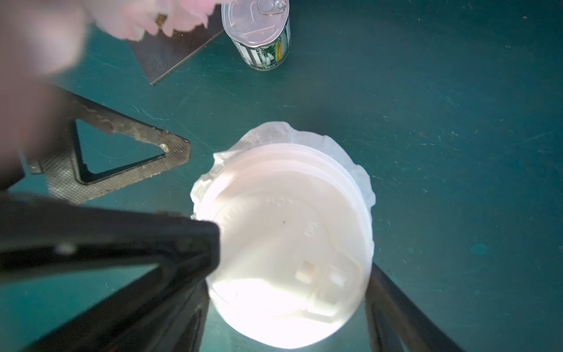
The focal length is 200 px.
In the tool frame, what is the left/right and up/down move toward the small can? I'd say 1.2 inches left and 5.0 inches up.
How far ahead of the fingertips, in the direction they point, is the small can? 8.0 inches more.
